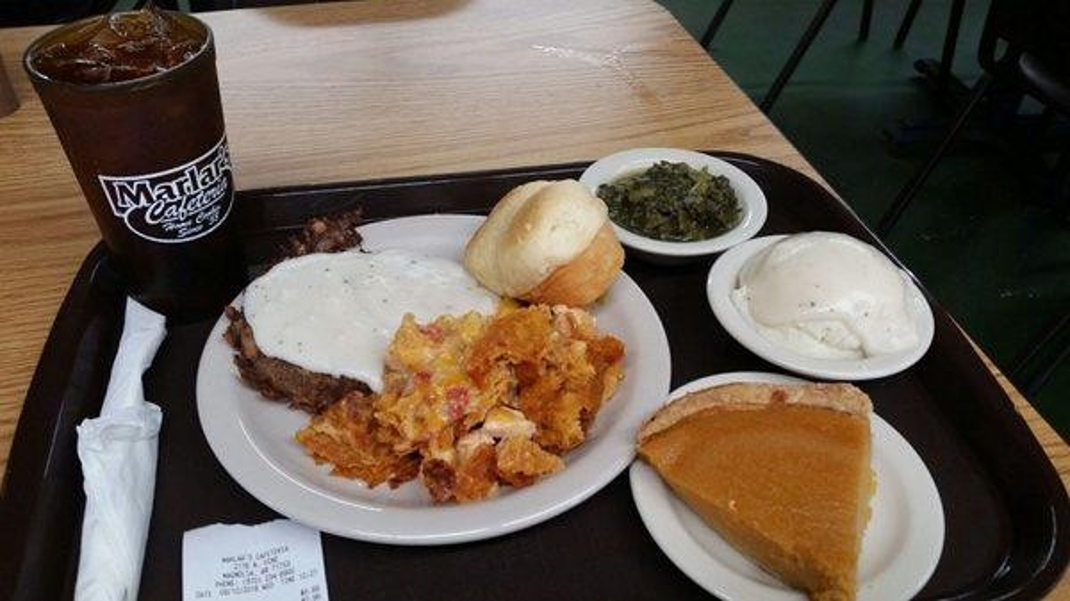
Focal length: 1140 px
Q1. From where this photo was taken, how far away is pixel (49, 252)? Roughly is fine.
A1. 68 centimeters.

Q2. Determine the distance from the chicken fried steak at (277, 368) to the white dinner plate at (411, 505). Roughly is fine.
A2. 10 centimeters.

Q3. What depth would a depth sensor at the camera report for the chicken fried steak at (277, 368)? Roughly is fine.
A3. 57 centimeters.

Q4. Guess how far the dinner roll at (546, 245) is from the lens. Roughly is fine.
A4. 60 centimeters.

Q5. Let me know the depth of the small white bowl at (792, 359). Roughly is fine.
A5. 60 centimeters.

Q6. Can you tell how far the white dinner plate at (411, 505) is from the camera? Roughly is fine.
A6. 54 centimeters.

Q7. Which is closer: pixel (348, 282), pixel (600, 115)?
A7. Pixel (348, 282).

